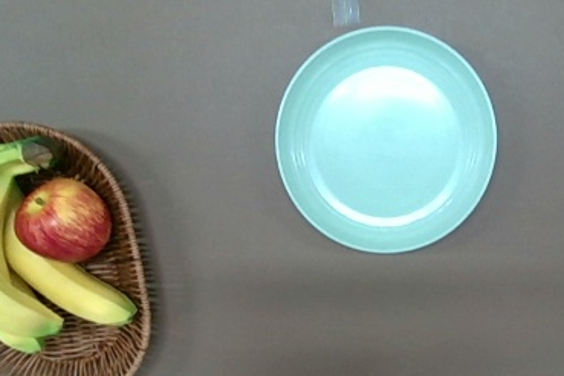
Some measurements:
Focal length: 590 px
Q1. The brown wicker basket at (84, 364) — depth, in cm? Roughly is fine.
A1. 60 centimetres

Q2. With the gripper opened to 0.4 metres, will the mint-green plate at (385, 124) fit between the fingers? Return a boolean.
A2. True

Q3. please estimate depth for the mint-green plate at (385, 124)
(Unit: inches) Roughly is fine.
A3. 21 inches

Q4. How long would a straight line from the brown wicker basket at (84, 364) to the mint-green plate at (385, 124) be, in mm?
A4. 386 millimetres

